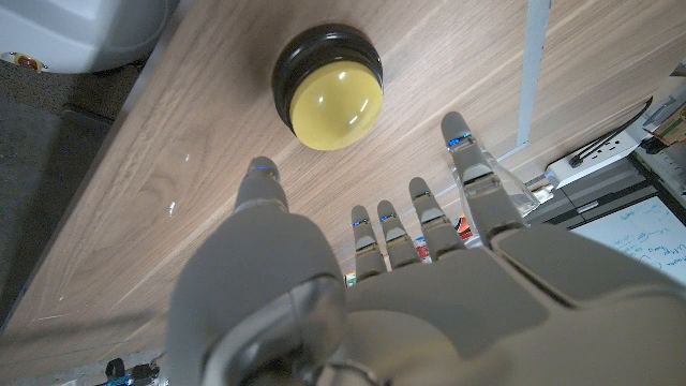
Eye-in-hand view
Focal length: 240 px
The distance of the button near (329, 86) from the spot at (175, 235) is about 27.3 centimetres.
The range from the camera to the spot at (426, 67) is 20.9 centimetres.
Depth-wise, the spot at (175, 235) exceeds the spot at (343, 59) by 14.8 centimetres.
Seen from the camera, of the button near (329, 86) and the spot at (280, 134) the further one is the spot at (280, 134).
